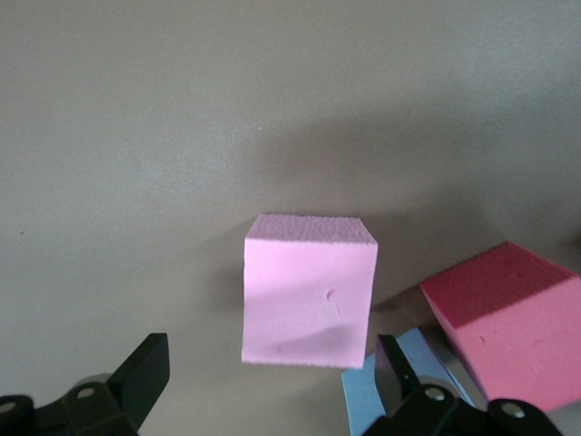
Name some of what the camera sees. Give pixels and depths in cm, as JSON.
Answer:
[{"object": "end pink cube", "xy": [309, 292], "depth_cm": 16.0}]

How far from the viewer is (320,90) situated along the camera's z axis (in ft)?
0.66

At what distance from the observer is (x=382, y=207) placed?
0.21 meters

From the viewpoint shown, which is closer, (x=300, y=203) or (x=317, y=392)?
(x=300, y=203)

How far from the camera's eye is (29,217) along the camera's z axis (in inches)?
8.70

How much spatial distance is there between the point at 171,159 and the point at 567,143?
233 millimetres

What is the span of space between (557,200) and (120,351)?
29.5cm

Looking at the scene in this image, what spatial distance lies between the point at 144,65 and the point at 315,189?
12.2 centimetres

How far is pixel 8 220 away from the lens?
22.2cm

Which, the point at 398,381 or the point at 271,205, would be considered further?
the point at 271,205

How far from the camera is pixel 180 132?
0.21 m

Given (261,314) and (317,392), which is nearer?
(261,314)

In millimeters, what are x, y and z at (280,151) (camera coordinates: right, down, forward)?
(-8, -42, 209)

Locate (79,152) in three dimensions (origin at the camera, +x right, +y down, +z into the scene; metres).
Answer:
(-0.130, -0.042, 0.212)

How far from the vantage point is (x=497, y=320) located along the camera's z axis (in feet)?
0.53

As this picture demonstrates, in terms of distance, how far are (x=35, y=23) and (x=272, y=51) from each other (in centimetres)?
13.6

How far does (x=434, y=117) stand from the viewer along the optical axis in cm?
20.2

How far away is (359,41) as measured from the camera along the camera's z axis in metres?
0.20
